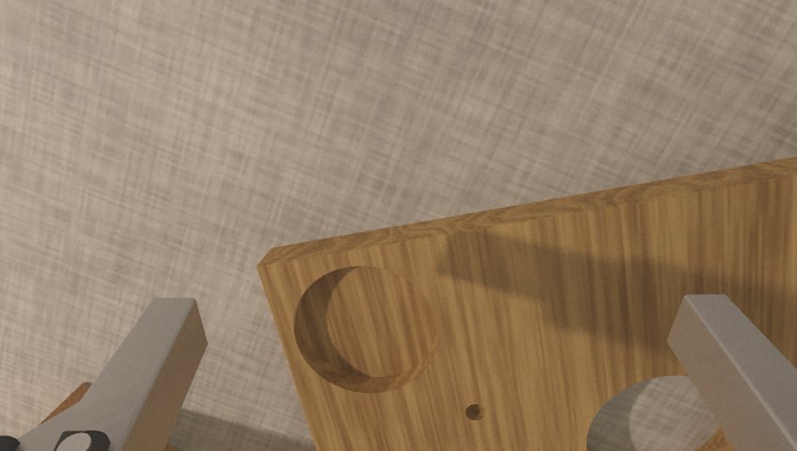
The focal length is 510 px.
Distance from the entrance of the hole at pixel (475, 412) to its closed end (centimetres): 0.4 cm
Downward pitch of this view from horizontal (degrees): 70 deg
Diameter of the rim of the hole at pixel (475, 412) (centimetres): 0.7 cm
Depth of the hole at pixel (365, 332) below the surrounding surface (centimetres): 0.9 cm
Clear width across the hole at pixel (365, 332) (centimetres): 4.9 cm
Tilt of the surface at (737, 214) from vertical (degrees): 90 deg
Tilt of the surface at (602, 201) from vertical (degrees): 0 deg
